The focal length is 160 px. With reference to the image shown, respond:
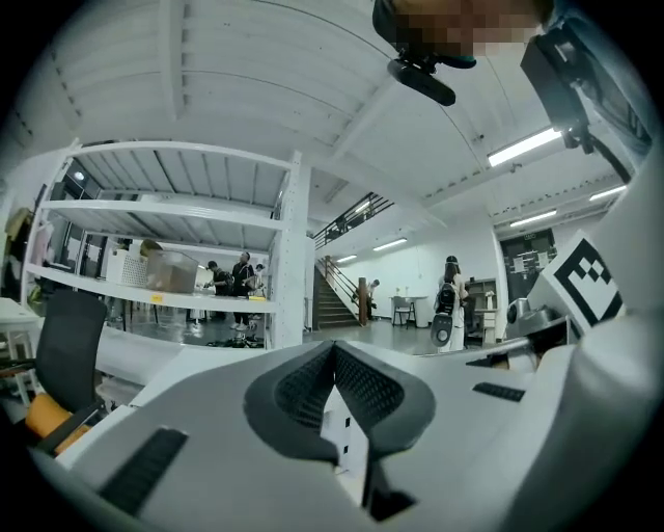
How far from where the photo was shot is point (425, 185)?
2315mm

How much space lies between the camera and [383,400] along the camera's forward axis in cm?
6.0

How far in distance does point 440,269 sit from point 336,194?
135.47 inches

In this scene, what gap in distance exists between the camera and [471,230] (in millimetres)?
2788

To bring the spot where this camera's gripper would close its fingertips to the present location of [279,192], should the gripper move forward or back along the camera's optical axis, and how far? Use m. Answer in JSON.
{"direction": "forward", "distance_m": 1.042}

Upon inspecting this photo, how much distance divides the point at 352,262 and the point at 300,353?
5.437m

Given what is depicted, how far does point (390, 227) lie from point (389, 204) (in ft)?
1.944

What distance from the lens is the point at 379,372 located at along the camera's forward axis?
66mm

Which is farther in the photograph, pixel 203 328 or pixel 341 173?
pixel 203 328

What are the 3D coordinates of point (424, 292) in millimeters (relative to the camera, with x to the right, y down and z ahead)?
(2335, 644, 3559)

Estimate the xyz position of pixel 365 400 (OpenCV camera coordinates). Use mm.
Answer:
(19, 75, 71)

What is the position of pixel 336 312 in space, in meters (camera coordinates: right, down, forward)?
(0.133, 1.190, 3.998)

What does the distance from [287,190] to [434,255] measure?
3.842m

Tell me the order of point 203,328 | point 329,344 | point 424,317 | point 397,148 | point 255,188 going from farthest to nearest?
point 424,317
point 203,328
point 397,148
point 255,188
point 329,344

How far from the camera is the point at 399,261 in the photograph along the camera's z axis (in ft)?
13.913

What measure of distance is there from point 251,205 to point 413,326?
393.4cm

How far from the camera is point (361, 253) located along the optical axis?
17.237 feet

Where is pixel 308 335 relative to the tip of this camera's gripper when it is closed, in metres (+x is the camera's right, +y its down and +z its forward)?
(-0.462, 1.300, 2.826)

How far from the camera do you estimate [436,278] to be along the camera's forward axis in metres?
3.374

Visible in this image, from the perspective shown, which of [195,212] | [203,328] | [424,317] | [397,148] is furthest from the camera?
[424,317]

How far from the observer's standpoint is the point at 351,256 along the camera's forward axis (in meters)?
5.367

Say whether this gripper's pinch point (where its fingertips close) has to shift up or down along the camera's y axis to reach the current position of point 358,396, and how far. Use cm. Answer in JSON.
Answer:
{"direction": "down", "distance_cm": 2.3}

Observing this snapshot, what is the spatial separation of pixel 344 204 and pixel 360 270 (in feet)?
7.319

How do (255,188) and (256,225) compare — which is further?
(255,188)

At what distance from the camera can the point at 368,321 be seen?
4233 mm

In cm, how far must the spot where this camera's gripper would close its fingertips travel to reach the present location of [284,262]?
71.2
